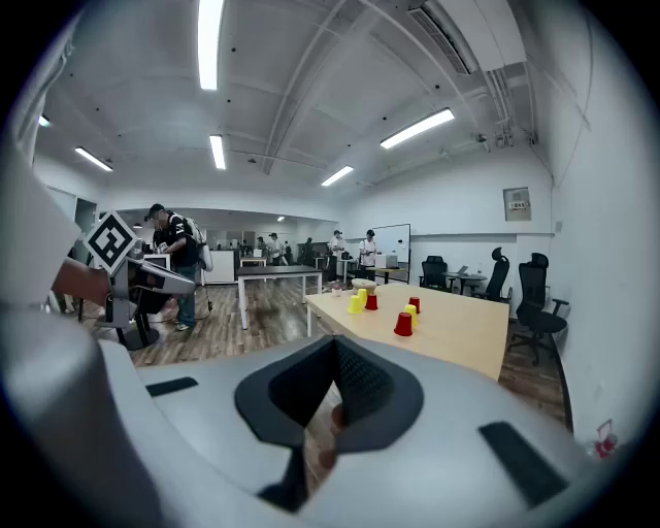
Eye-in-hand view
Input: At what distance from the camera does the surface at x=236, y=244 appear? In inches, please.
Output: 192.6
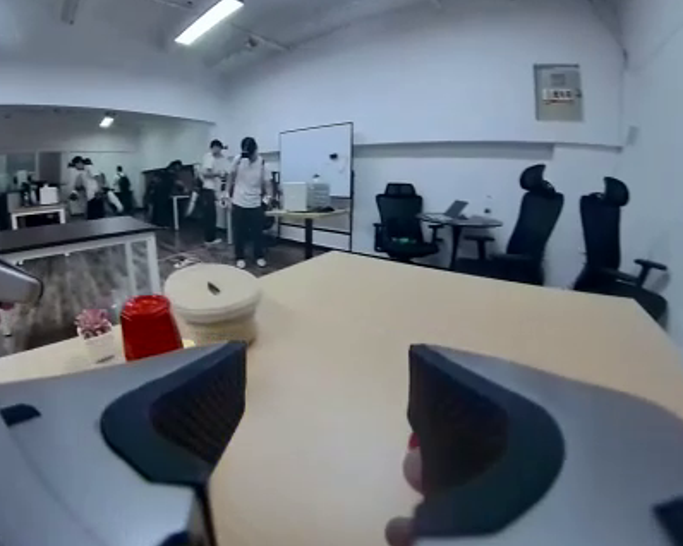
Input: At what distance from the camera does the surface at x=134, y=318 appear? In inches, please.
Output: 7.6
